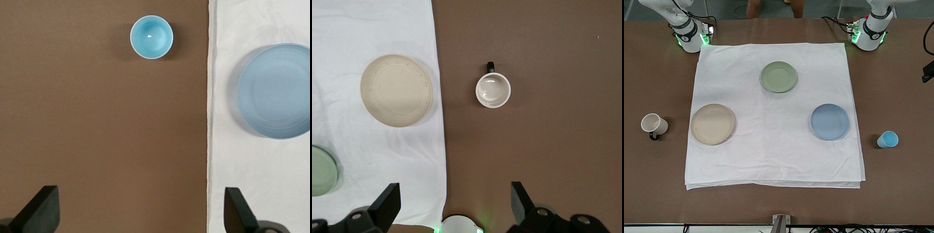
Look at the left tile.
The z-distance from the camera to the blue plate seen at <285, 90> is 58.2 cm.
Looking through the camera, the cup seen at <150, 37> is about 56.8 cm away.
Depth-wise, the point at <266, 92> exceeds the point at <41, 216> by 45.1 cm.
Relative to the camera, the point at <13, 23> sits at a depth of 57.6 cm.
The point at <157, 5> sits 55.8 cm from the camera.
The camera is separated from the point at <306, 159> by 62.3 cm.
From the look of it, the point at <210, 45> is 57.3 cm from the camera.
